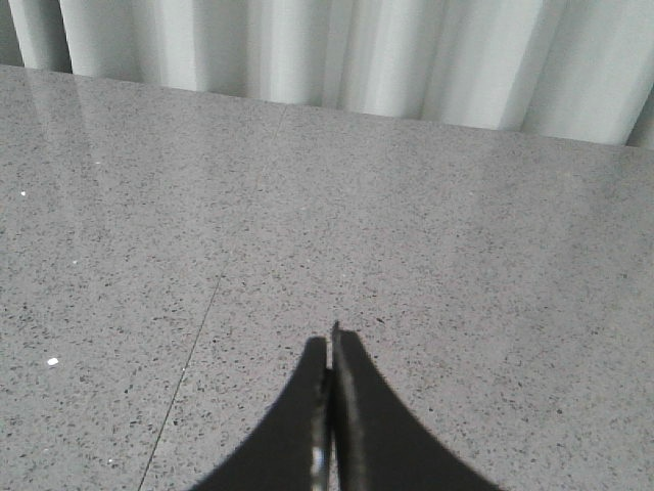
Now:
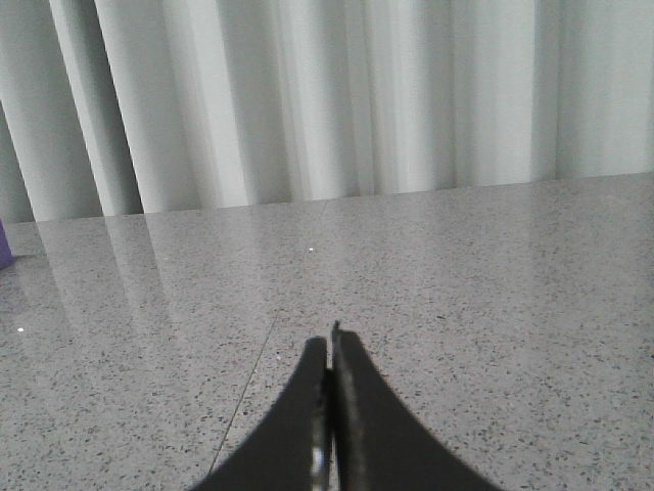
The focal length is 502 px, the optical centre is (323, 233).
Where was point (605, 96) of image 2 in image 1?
[599, 55]
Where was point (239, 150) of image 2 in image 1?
[193, 28]
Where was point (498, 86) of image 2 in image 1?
[496, 18]
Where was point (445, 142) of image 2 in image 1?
[424, 66]
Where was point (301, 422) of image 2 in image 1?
on the gripper
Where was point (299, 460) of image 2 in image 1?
on the gripper
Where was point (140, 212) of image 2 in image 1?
[68, 71]
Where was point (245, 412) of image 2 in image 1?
[176, 422]
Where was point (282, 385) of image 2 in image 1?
[215, 389]
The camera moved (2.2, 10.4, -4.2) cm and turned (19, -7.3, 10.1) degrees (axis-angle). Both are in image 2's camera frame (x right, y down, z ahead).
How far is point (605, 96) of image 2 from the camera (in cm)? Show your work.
In image 1: (599, 55)
Lens distortion: small
Without the rotation = (599, 55) rotated by (-19, 7.3, -10.1) degrees = (641, 171)
Disparity in y = 171 - 96 = 75 px
Pixels from centre = 171 - 233 = -62 px
Depth = (focal length · move down - pixels from centre · move ahead) / disparity = (502 · 10.4 - (-62) · (-4.2)) / 75 = (5220.8 - 260.4) / 75 = 4960.4 / 75 = 66.1 cm
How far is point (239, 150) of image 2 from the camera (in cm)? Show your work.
In image 1: (193, 28)
Lens distortion: small
Without the rotation = (193, 28) rotated by (-19, 7.3, -10.1) degrees = (249, 225)
Disparity in y = 225 - 150 = 75 px
Pixels from centre = 225 - 233 = -8 px
Depth = (focal length · move down - pixels from centre · move ahead) / disparity = (502 · 10.4 - (-8) · (-4.2)) / 75 = (5220.8 - 33.6) / 75 = 5187.2 / 75 = 69.2 cm
